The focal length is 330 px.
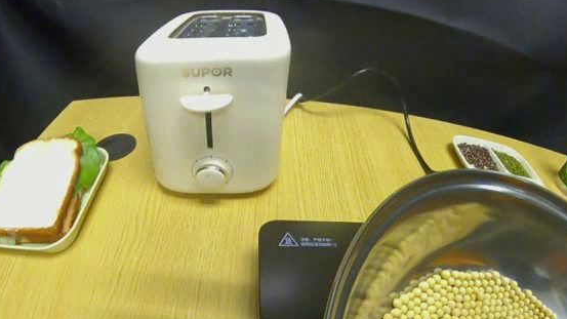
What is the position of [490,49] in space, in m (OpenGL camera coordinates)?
(0.377, 0.264, -0.503)

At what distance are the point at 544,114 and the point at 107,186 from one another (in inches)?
33.87

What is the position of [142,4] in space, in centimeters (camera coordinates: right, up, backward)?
(-20.7, 28.5, -42.1)

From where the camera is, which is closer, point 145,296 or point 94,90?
point 145,296

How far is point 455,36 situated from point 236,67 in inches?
18.25

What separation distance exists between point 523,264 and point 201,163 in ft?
0.925

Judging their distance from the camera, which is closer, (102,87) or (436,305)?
(436,305)

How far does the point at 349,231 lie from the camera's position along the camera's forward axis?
23.1 cm

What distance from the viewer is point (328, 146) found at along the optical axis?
1.317 ft

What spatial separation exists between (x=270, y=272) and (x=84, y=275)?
159mm

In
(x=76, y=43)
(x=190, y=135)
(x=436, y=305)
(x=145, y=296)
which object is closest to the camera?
(x=436, y=305)

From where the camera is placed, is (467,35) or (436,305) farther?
(467,35)

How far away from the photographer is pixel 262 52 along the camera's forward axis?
228 mm

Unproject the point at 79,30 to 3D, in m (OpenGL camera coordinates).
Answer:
(-0.318, 0.264, -0.423)

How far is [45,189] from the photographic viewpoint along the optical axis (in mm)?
245

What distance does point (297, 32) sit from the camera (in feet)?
1.597

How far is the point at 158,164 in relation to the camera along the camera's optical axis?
11.06 inches

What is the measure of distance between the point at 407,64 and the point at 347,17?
0.141m

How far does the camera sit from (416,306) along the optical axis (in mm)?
178

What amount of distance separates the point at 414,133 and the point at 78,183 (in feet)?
1.443

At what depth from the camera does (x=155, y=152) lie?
0.897ft

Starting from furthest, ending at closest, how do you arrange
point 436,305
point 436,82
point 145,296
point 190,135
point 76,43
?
point 436,82
point 76,43
point 190,135
point 145,296
point 436,305

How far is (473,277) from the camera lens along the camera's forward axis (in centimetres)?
20.0
